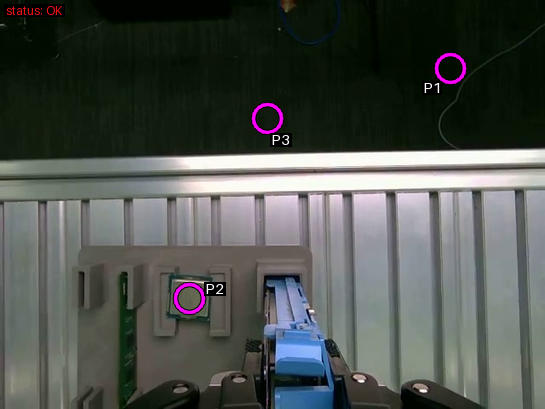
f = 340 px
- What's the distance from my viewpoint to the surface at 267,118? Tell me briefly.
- Somewhere near 114.0 cm.
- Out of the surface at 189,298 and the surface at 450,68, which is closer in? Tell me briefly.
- It's the surface at 189,298.
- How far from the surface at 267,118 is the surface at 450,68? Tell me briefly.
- My estimate is 65.2 cm.
